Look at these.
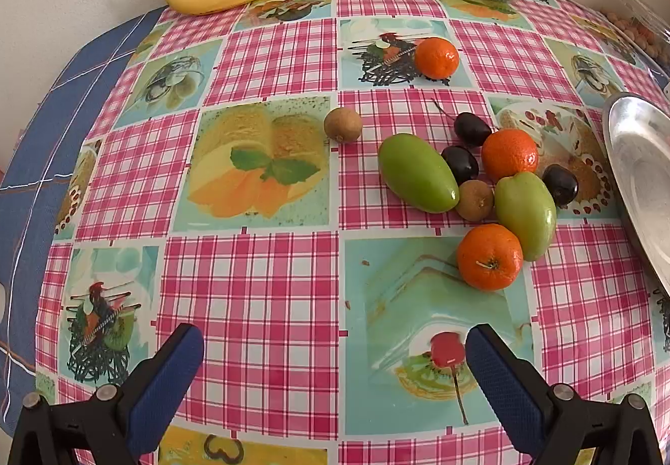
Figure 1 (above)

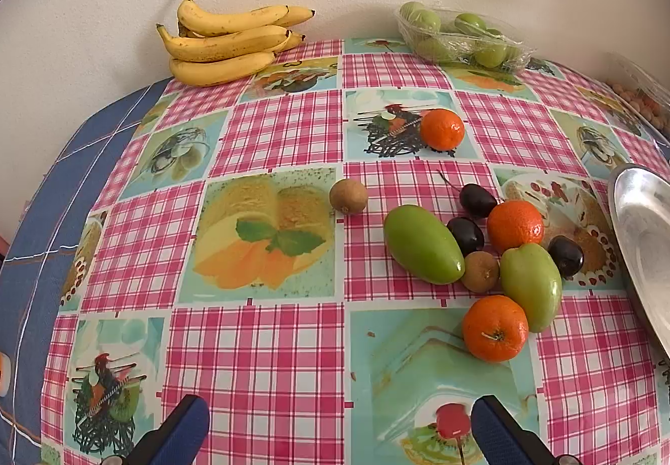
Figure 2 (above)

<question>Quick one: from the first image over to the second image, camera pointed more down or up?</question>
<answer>up</answer>
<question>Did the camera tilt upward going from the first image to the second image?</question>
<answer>yes</answer>
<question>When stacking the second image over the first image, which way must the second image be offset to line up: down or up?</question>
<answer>up</answer>
